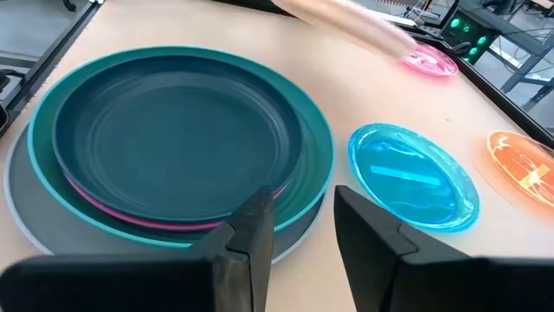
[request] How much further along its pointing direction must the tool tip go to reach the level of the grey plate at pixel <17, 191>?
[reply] approx. 0.077 m
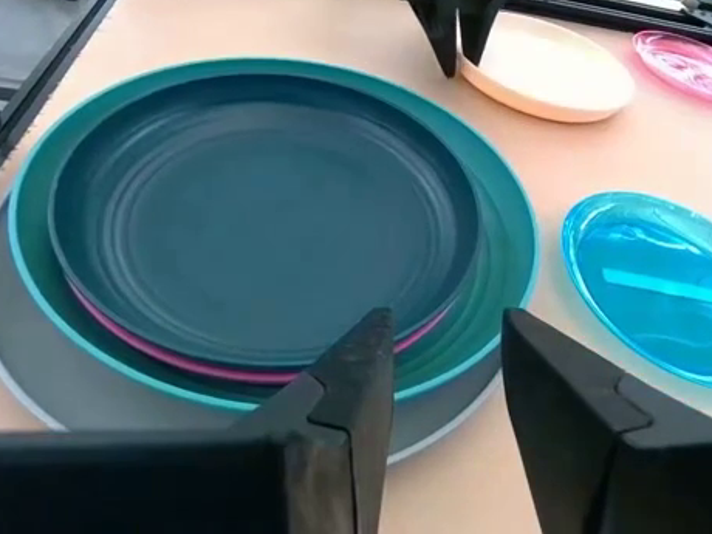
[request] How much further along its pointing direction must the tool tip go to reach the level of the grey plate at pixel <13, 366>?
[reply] approx. 0.068 m
